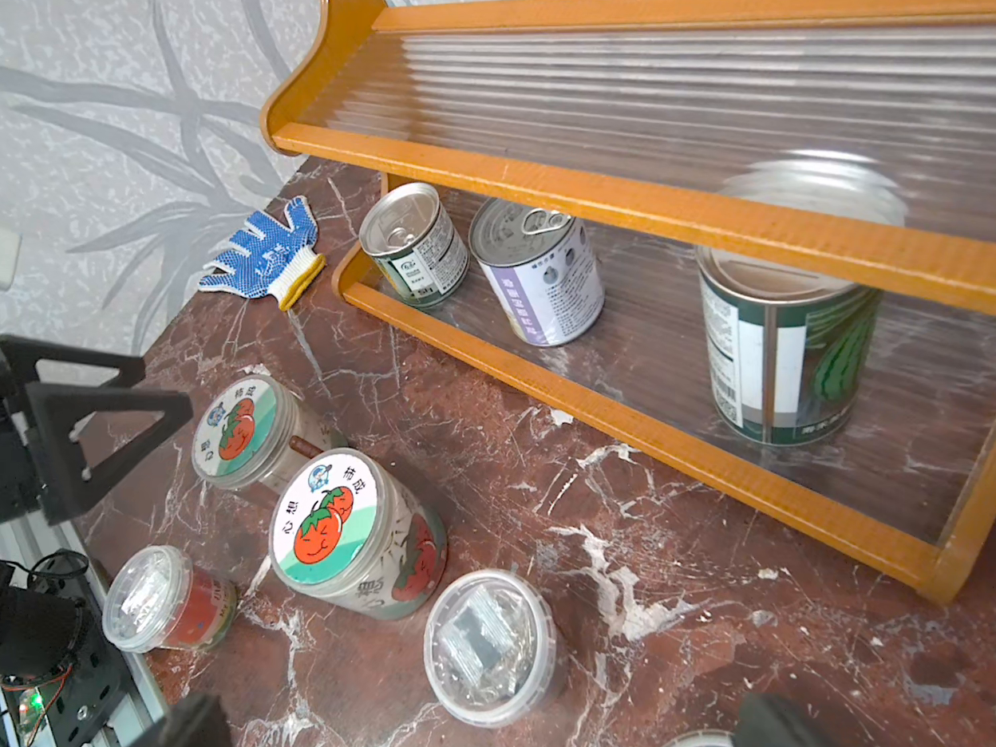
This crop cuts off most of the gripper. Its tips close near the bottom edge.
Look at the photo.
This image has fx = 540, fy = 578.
Q: I'm trying to aim at the purple-labelled can near (x=531, y=247) — tell me the sideways and up/down shift. [centimeters] Roughly is fine.
A: Right by 3 cm; up by 2 cm
Q: would 20 cm of forward travel leave the gripper short of the purple-labelled can near (x=531, y=247)
A: Yes
